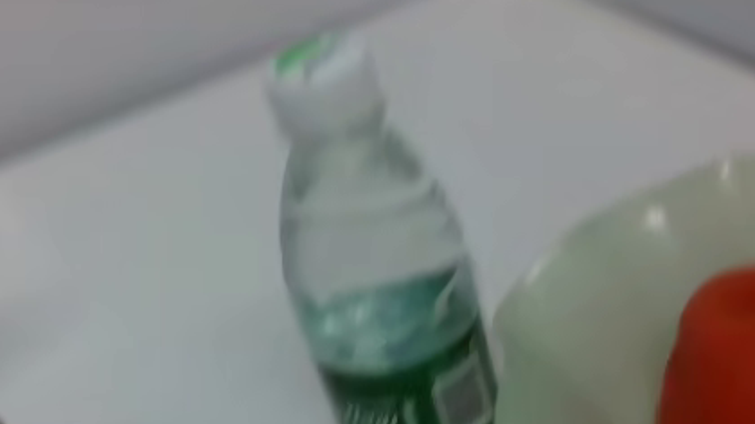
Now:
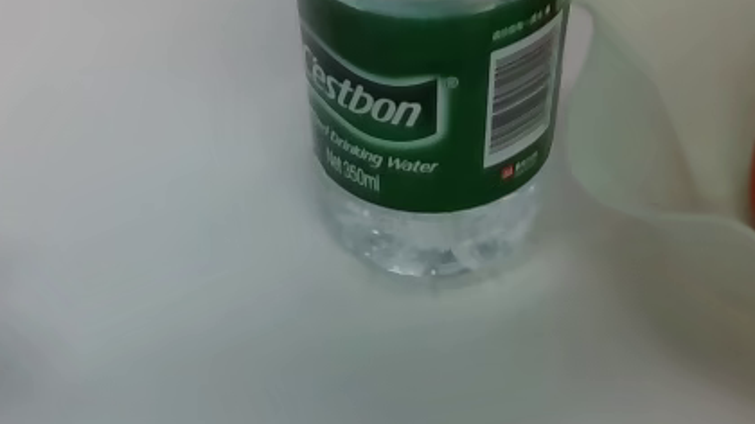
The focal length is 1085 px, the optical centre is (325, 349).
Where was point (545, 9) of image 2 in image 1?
[463, 352]
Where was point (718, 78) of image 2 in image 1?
[629, 359]
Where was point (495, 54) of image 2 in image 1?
[438, 380]
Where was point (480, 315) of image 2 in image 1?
out of view
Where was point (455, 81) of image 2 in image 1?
[416, 399]
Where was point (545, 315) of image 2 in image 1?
out of view
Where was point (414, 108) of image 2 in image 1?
[395, 417]
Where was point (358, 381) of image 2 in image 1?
out of view
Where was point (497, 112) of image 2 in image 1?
[450, 412]
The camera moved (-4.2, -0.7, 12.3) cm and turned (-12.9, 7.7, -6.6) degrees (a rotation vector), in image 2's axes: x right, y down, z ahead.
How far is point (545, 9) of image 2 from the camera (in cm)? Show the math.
Match in image 1: (463, 352)
Lens distortion: small
Without the rotation = (463, 352) rotated by (12.9, -7.7, 6.6) degrees = (331, 113)
Parallax in x = 331 - 545 = -214 px
Pixels from centre = 331 - 325 = 6 px
Depth = (focal length · move right - pixels from centre · move ahead) / parallax = (1085 · (-4.2) - 6 · 12.3) / (-214) = (-4557 - 73.8) / (-214) = -4630.8 / (-214) = 21.6 cm
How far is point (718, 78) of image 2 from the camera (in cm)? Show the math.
Match in image 1: (629, 359)
Lens distortion: small
Without the rotation = (629, 359) rotated by (12.9, -7.7, 6.6) degrees = (492, 141)
Parallax in x = 492 - 718 = -226 px
Pixels from centre = 492 - 325 = 167 px
Depth = (focal length · move right - pixels from centre · move ahead) / parallax = (1085 · (-4.2) - 167 · 12.3) / (-226) = (-4557 - 2054.1) / (-226) = -6611.1 / (-226) = 29.3 cm
